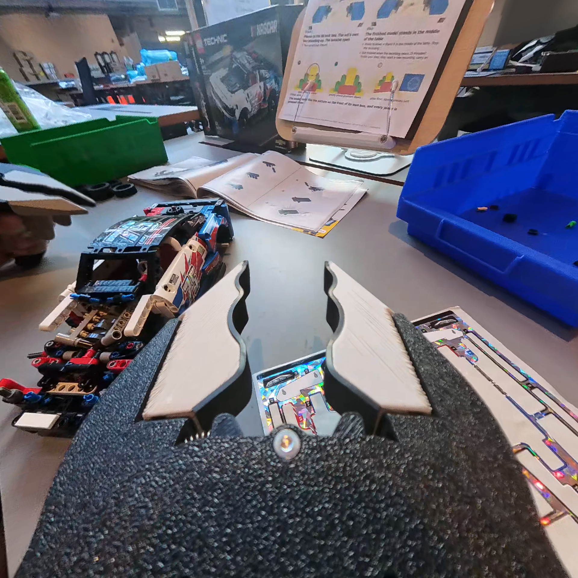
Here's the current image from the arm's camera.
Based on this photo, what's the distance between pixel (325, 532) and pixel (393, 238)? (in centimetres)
33.1

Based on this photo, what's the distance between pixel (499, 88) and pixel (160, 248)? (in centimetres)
177.4

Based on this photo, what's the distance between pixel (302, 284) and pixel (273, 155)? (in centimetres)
36.0

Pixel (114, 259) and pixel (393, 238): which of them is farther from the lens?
pixel (393, 238)

